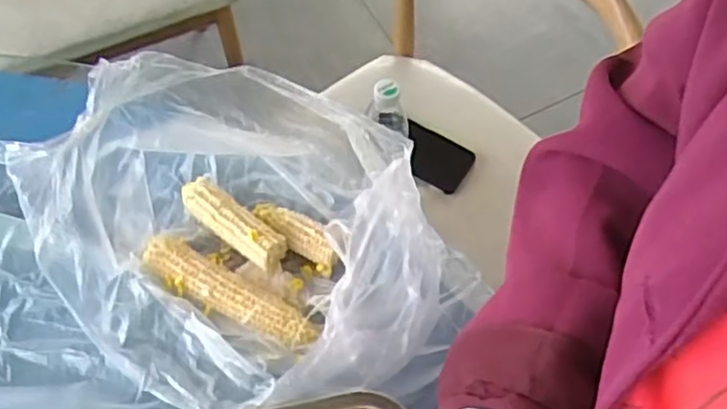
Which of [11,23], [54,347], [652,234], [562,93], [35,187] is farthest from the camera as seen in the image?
[562,93]

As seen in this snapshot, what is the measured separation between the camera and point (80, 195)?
0.532 metres

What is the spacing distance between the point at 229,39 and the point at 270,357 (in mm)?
949

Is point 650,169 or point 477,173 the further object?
point 477,173

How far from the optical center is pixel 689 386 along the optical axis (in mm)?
222

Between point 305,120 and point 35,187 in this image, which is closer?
point 35,187

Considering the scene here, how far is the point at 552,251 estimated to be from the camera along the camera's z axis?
1.110 feet

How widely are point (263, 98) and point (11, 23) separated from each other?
0.871m

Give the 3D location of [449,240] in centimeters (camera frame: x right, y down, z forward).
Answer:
(12.4, 5.2, 99.4)

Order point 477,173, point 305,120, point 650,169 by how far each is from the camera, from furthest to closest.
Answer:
point 477,173
point 305,120
point 650,169

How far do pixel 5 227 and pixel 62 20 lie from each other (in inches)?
30.12

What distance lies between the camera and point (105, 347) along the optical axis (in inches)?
20.99

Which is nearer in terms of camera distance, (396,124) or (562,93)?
(396,124)

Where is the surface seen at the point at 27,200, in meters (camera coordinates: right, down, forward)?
(-0.239, -0.003, 0.496)

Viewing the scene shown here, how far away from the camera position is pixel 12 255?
0.602 metres

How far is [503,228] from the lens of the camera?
0.990 meters

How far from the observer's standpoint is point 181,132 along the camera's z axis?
1.899 feet

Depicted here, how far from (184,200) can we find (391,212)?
205 millimetres

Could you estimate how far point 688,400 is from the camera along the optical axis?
222 millimetres

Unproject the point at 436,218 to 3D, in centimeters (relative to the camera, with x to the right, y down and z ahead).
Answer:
(10.7, 2.1, 100.3)

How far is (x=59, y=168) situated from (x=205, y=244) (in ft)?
0.507

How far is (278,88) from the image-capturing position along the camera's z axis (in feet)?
1.926

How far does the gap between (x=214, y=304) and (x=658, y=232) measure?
15.69 inches
